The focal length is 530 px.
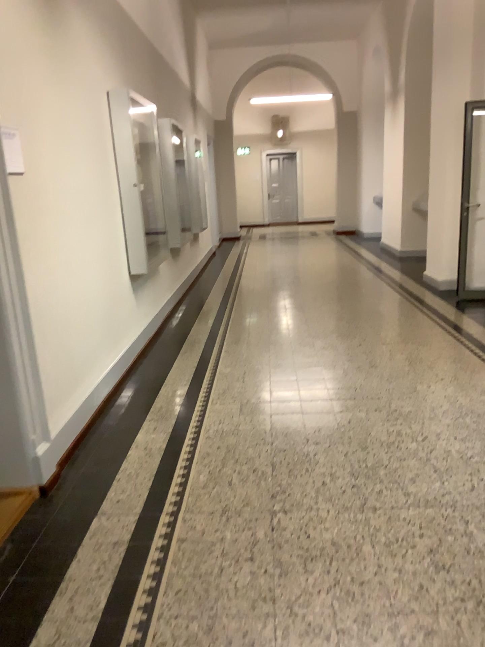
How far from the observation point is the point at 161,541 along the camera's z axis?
223 centimetres

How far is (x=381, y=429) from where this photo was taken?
3088mm

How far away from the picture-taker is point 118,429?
130 inches

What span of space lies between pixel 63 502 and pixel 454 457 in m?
1.96

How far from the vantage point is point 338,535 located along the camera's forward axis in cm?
220

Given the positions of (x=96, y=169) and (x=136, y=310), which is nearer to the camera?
(x=96, y=169)

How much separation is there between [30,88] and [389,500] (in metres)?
2.70

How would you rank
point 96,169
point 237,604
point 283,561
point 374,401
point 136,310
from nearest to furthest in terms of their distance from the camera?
point 237,604 < point 283,561 < point 374,401 < point 96,169 < point 136,310

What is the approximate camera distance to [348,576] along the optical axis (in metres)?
1.98

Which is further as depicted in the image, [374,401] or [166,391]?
[166,391]

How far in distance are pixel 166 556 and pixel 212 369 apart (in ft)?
7.34

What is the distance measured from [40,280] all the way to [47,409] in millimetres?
674

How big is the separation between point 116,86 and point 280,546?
3712 millimetres

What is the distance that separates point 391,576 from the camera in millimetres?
1968

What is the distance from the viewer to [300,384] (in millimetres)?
3873

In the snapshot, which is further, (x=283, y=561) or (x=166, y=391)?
(x=166, y=391)

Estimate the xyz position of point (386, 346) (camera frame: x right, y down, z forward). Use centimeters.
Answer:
(123, 21, 458)

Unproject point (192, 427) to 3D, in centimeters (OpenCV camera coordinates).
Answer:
(-32, 65, 328)

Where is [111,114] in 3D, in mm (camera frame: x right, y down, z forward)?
(-1018, -1599, 4105)

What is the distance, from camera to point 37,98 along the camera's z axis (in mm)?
2863

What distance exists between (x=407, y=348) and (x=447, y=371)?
0.58 metres

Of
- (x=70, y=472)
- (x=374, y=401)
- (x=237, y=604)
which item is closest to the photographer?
(x=237, y=604)

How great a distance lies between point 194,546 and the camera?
2.19 meters
